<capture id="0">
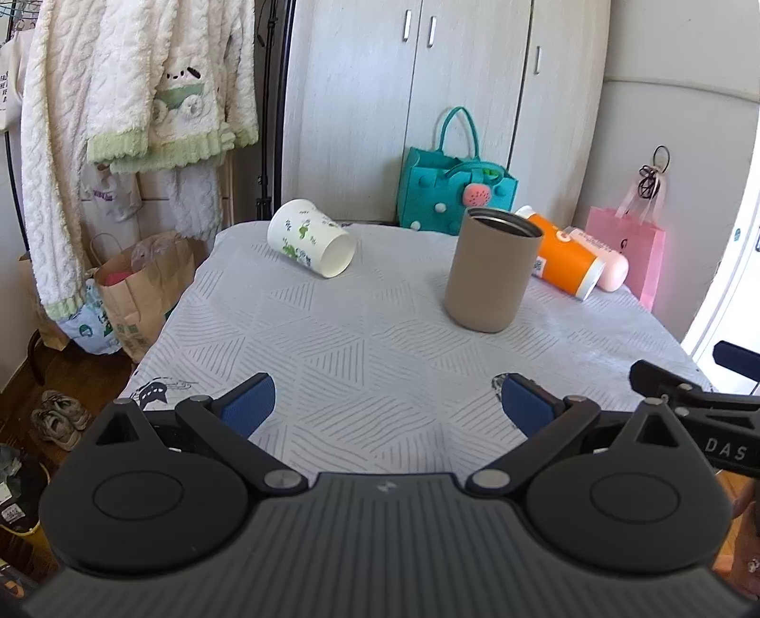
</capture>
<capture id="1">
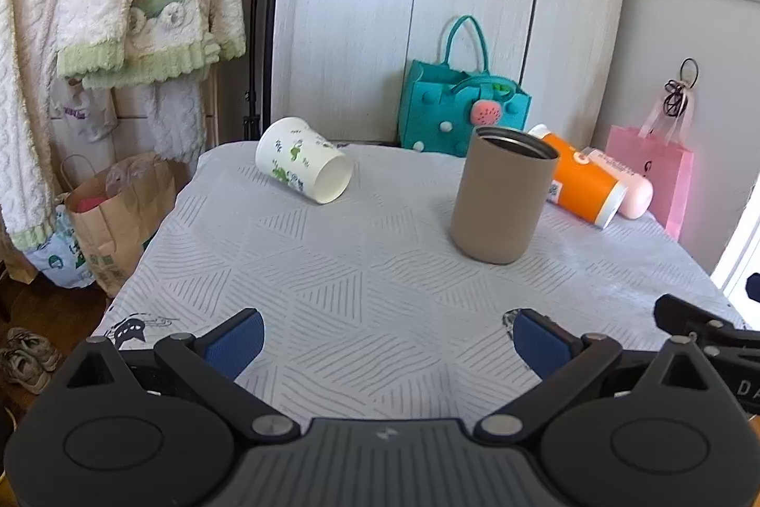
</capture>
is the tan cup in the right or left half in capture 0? right
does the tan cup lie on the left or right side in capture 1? right
